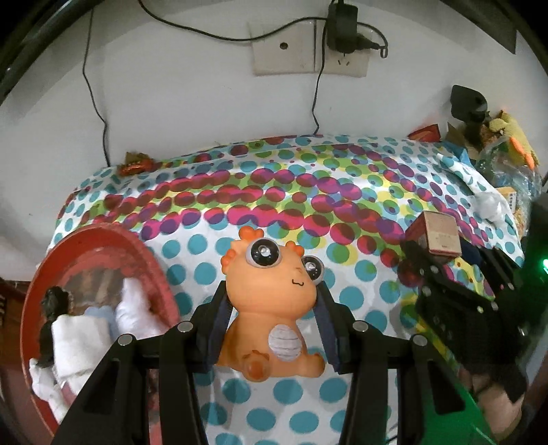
<question>What is the depth value of the spotted table near x=308, y=192?</question>
<answer>25.6 cm.</answer>
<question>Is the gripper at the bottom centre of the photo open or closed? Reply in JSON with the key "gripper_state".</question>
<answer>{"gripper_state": "open"}</answer>
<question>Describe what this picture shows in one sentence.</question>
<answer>Black gripper fingers are around an orange toy figure above a table covered in colourful dots, with a red basin of crumpled items on the left and a dark robotic gripper near a small box on the right.</answer>
<question>Distance from camera: which is greater, the red basin near x=150, y=259 or the orange toy dragon near x=270, y=308?</question>
<answer>The red basin.</answer>
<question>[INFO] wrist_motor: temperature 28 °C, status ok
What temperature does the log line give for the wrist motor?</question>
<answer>The log line gives a wrist motor temperature of 28 °C.</answer>
